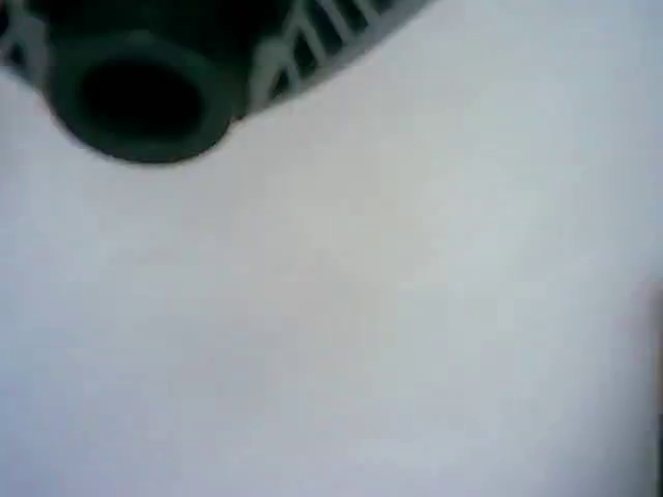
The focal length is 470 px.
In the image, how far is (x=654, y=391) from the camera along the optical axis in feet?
0.66

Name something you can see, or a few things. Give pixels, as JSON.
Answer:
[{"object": "black sleeve", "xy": [140, 101]}]
